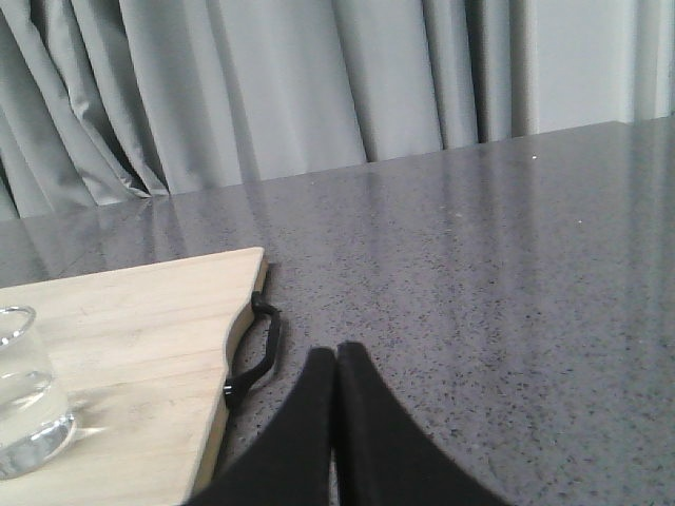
### What depth does the camera see the spot at (218, 261) at? Give it in millimeters.
approx. 428 mm

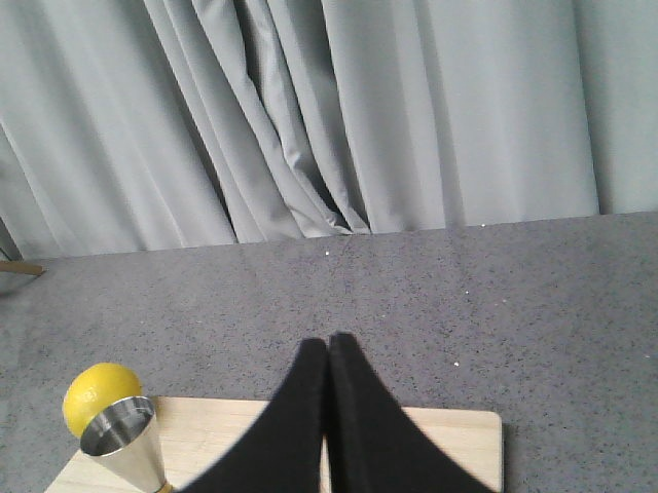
### What depth does the camera see the spot at (294, 451) at? Give it in millimeters.
approx. 71 mm

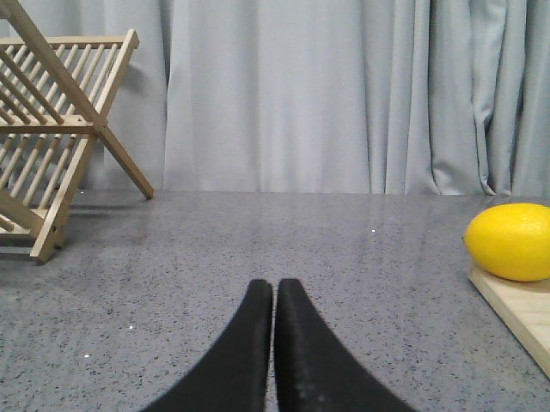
### What depth does the camera see the spot at (75, 203) at? Give it in millimeters.
approx. 701 mm

